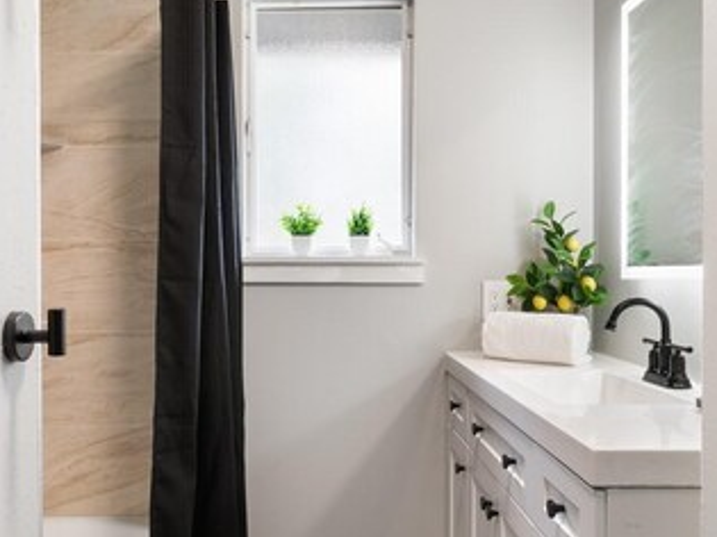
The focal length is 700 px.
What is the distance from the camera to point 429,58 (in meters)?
2.40

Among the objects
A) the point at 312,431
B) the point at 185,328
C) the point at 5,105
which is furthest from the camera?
the point at 312,431

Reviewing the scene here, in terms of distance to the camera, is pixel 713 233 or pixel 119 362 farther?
pixel 119 362

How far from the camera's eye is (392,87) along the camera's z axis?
2.52 metres

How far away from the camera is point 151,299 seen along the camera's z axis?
228cm

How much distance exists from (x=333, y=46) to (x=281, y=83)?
22 centimetres

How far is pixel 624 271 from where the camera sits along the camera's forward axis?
221 centimetres

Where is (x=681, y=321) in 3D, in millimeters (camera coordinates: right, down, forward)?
(801, 135, 1825)

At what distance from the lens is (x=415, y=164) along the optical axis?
240 centimetres

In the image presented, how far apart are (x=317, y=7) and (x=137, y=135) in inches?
30.8

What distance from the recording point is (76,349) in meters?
2.25

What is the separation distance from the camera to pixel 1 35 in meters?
0.68

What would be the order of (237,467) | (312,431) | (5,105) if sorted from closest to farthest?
(5,105) → (237,467) → (312,431)

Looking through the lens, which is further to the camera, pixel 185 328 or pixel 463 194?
pixel 463 194

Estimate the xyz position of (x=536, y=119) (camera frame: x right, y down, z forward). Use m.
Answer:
(0.58, -0.50, 2.42)

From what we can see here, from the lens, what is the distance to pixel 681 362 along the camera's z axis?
171cm

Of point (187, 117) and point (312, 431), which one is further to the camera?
point (312, 431)

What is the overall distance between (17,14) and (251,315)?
5.58 ft

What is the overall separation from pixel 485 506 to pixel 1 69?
1499 millimetres

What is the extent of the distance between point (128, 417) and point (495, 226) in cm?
138

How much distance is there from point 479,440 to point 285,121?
4.22 feet

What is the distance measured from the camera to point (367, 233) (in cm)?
241

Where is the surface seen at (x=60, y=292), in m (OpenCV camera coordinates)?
(-0.98, 0.08, 2.24)
